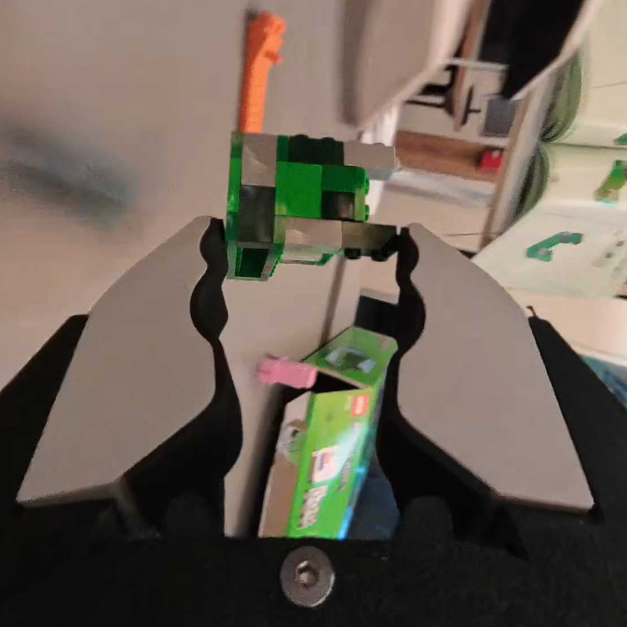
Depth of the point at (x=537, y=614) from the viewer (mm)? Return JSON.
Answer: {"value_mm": 51}
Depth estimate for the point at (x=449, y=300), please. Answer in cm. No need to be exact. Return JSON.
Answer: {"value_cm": 10}
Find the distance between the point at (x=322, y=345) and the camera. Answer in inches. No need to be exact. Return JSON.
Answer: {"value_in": 21}
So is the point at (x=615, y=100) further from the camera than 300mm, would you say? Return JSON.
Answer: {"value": true}
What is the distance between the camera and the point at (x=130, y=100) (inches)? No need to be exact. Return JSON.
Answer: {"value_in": 6}
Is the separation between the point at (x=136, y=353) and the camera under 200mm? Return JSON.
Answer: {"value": true}
